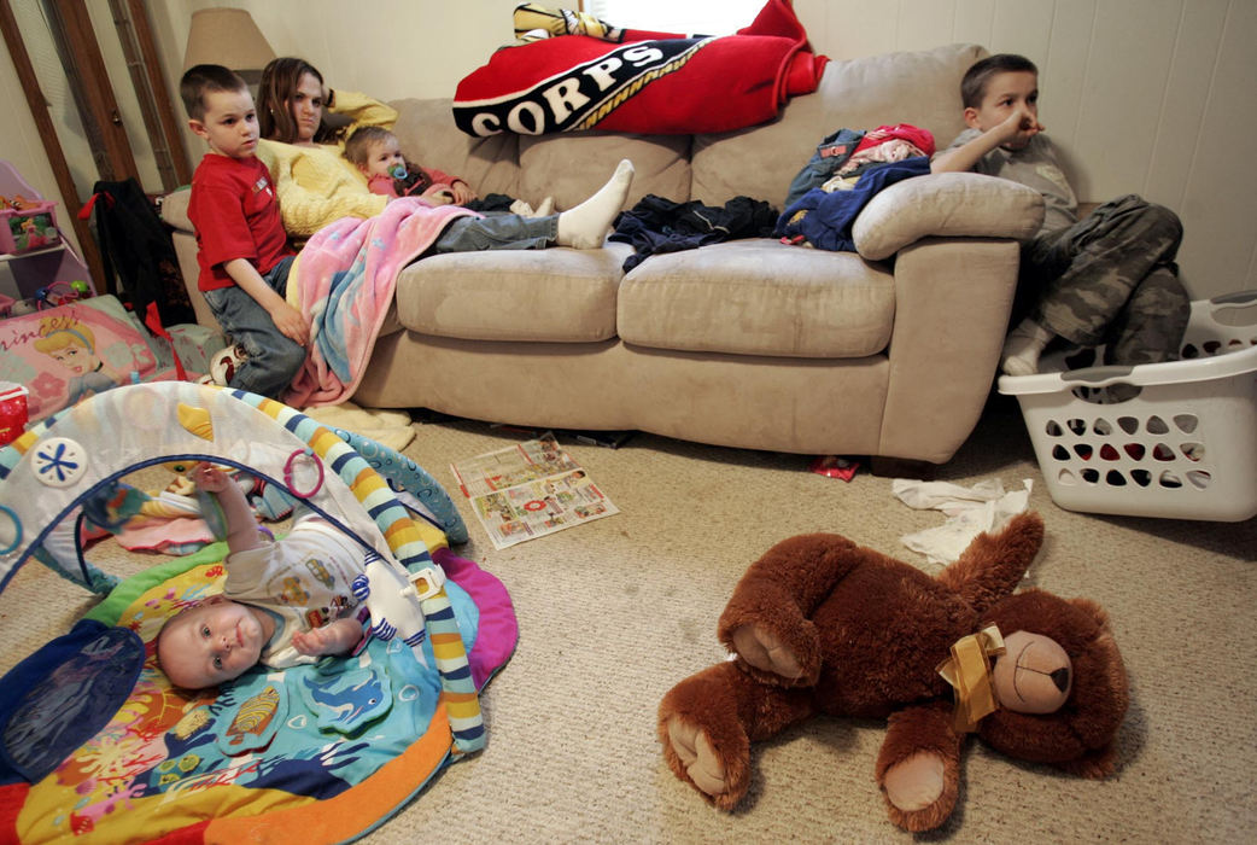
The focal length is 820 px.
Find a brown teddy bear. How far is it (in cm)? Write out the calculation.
Pixel: (900, 668)
Endpoints: (666, 694), (1118, 660)
Apparent size = sqrt((1118 - 666)^2 + (694 - 660)^2) = 453 px
True size ≈ 59.6 cm
Depth = focal length * true size / apparent size = 820 * 59.6 / 453 = 107.9 cm
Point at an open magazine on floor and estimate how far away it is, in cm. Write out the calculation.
Pixel: (530, 490)
Endpoints: (459, 484), (619, 508)
Apparent size = sqrt((619 - 459)^2 + (508 - 484)^2) = 162 px
True size ≈ 32.9 cm
Depth = focal length * true size / apparent size = 820 * 32.9 / 162 = 166.5 cm
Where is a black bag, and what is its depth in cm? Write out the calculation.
Pixel: (139, 251)
Endpoints: (103, 182), (175, 325)
Apparent size = sqrt((175 - 103)^2 + (325 - 182)^2) = 160 px
True size ≈ 42.1 cm
Depth = focal length * true size / apparent size = 820 * 42.1 / 160 = 215.8 cm
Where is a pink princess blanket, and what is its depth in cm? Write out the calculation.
Pixel: (355, 291)
Endpoints: (294, 406), (405, 198)
Apparent size = sqrt((405 - 294)^2 + (406 - 198)^2) = 236 px
True size ≈ 54.1 cm
Depth = focal length * true size / apparent size = 820 * 54.1 / 236 = 188.0 cm
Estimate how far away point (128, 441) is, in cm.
114.6
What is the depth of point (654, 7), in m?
2.434
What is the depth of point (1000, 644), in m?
1.074
